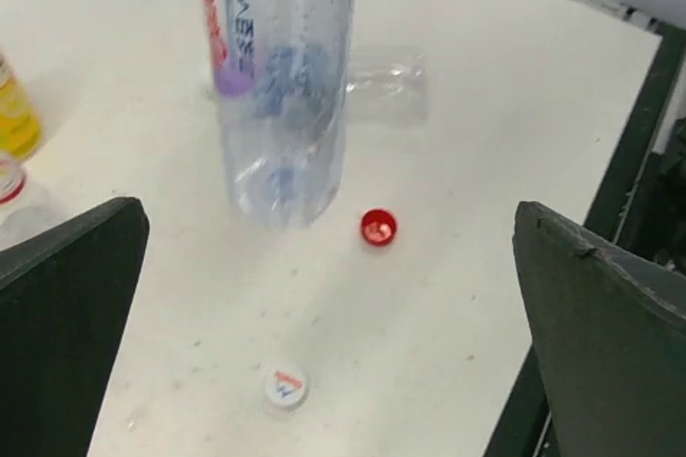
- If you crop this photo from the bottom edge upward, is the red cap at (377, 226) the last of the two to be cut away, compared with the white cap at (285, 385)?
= yes
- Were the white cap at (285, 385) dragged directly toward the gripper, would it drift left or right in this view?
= right
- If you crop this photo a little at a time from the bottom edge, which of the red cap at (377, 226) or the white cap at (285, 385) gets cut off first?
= the white cap
